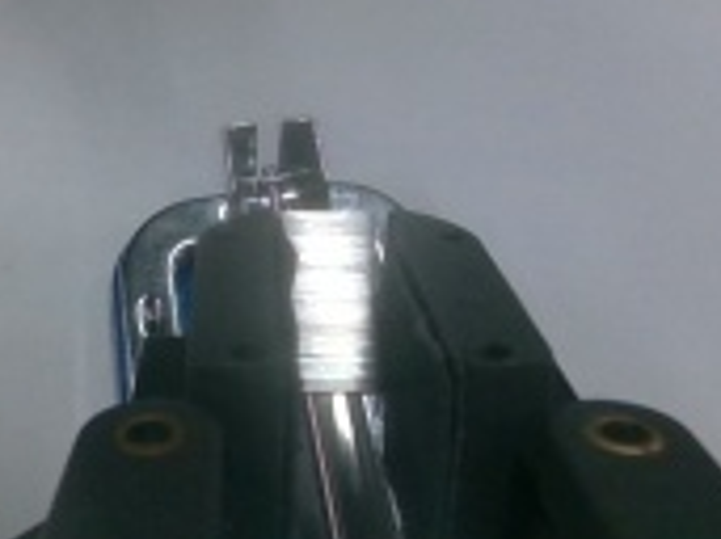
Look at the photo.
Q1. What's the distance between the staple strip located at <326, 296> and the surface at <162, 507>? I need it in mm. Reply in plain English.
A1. My estimate is 38 millimetres.

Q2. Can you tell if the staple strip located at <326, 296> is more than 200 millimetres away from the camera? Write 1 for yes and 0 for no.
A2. 0

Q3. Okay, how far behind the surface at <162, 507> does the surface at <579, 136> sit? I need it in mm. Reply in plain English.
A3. The surface at <579, 136> sits 139 millimetres further back.

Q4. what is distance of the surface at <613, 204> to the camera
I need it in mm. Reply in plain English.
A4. Maybe 191 millimetres.

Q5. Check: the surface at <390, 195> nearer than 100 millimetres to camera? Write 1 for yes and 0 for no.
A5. 0

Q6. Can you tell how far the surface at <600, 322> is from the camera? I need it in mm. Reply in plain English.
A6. About 177 millimetres from the camera.

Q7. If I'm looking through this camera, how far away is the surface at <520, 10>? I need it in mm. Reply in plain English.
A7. Roughly 217 millimetres from the viewpoint.

